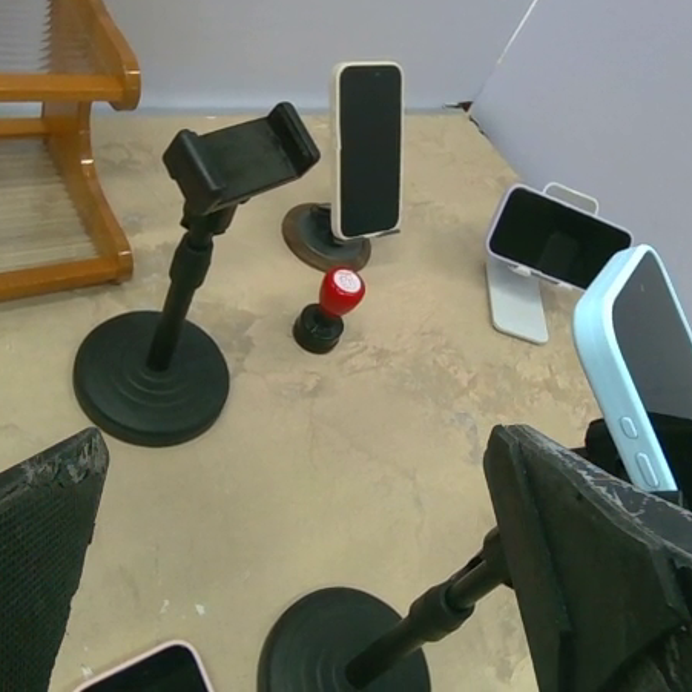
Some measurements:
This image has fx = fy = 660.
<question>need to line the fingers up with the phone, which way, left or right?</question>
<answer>right</answer>
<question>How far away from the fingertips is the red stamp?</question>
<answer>37.8 cm</answer>
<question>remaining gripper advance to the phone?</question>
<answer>4.8 cm</answer>
